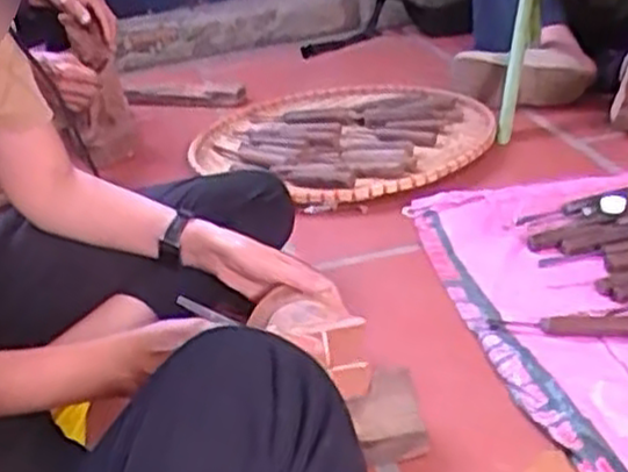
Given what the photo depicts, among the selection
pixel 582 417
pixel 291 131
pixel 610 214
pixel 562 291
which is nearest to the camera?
pixel 582 417

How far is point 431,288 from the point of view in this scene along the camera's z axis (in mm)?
1000

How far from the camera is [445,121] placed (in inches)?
53.73

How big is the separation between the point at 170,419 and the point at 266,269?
0.440 metres

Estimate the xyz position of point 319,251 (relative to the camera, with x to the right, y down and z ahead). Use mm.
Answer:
(8, 21, 1138)

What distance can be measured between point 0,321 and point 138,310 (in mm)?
137

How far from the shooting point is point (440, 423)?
797 millimetres

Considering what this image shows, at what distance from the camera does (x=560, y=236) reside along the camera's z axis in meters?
1.046

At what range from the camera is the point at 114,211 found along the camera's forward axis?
0.919 meters

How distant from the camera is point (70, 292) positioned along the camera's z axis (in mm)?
923

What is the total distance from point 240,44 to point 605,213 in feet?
3.170

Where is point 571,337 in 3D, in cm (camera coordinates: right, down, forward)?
(26.5, 10.4, 87.4)

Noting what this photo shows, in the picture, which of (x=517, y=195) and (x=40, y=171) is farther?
(x=517, y=195)

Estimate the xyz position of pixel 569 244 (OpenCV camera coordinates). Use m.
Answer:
(0.309, 0.011, 1.033)

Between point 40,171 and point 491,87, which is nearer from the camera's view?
point 40,171

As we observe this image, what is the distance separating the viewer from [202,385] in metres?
0.423

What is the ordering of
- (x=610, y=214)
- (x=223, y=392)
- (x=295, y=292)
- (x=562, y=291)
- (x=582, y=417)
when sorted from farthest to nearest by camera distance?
1. (x=610, y=214)
2. (x=562, y=291)
3. (x=295, y=292)
4. (x=582, y=417)
5. (x=223, y=392)

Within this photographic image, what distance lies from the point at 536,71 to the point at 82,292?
87.9 centimetres

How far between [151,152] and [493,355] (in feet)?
2.878

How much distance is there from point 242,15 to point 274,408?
147.1 centimetres

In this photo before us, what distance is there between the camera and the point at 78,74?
1319mm

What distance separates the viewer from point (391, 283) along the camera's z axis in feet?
3.370

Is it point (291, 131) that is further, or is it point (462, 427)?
point (291, 131)
